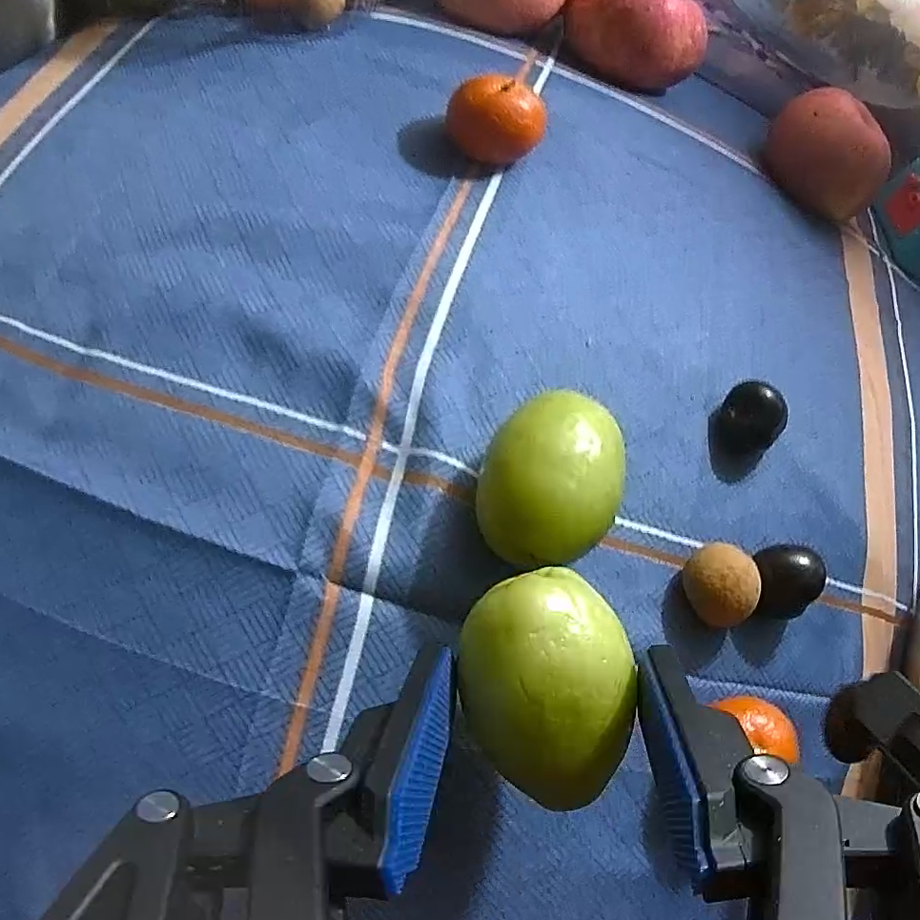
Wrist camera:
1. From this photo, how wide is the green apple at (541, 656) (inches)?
approx. 1.4 inches
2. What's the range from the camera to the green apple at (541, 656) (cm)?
approx. 10.8 centimetres
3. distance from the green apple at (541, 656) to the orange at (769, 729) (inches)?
approx. 3.6 inches
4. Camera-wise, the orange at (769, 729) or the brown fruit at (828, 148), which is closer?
the orange
